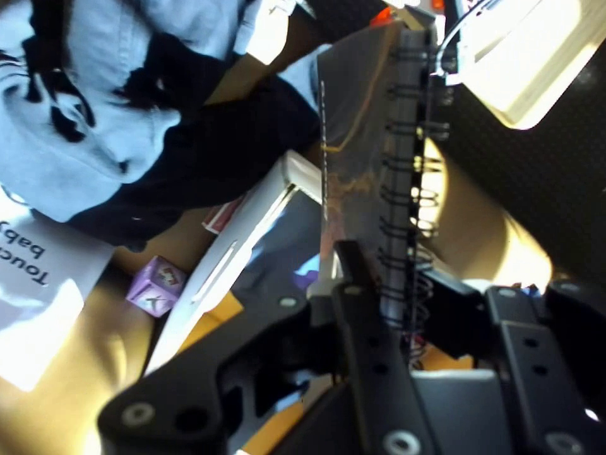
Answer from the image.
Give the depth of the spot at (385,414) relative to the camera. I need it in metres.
About 0.074 metres
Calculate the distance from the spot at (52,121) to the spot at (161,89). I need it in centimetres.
About 12.6 centimetres
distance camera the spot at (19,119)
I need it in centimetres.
About 50.7 centimetres
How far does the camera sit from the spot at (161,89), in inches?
About 21.3 inches
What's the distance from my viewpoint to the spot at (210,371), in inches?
About 3.7 inches
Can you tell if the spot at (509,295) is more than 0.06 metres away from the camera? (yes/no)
Yes
